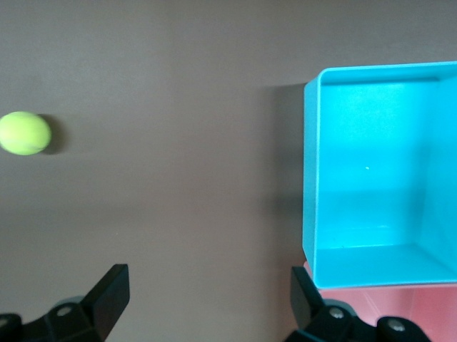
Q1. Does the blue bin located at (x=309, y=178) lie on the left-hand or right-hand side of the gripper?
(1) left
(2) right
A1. 2

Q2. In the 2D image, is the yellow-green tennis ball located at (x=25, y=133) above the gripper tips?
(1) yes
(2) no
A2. 1

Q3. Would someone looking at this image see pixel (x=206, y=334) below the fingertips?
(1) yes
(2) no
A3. 1

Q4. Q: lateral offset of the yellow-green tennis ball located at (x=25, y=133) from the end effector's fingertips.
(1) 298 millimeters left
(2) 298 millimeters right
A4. 1

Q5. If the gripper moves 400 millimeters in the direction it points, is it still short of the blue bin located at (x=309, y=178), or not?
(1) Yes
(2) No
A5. 2

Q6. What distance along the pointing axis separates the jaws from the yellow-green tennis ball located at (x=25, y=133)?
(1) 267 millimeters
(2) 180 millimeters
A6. 1

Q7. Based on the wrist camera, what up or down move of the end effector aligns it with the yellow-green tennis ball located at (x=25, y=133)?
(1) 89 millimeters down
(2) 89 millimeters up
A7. 2

